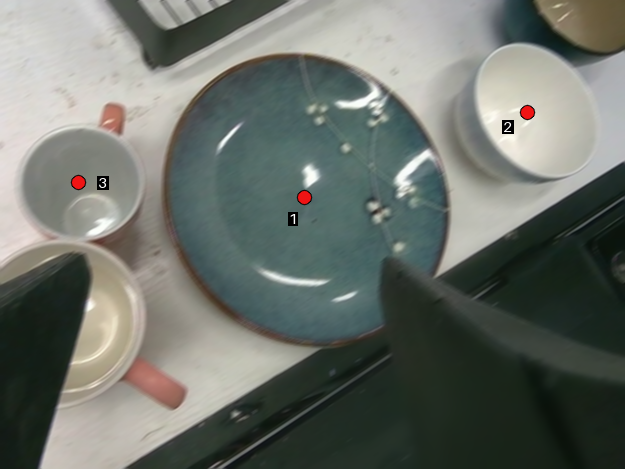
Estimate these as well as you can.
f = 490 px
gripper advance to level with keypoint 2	26.5 cm
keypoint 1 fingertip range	22.1 cm
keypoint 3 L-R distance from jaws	Left 11.2 cm
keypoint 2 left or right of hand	Right
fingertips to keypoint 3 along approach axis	14.0 cm
